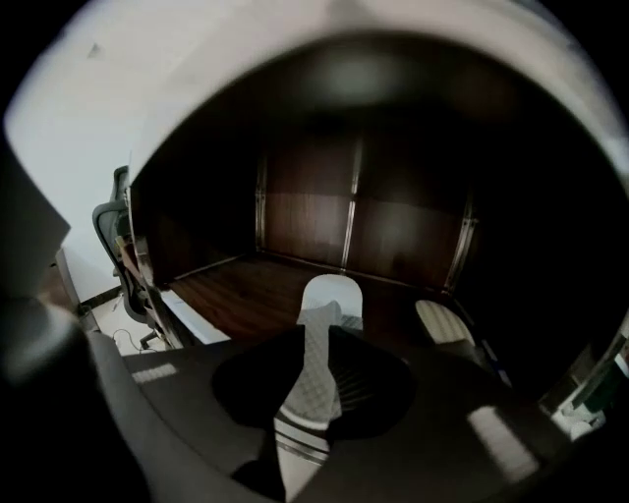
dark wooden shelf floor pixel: (236, 294)
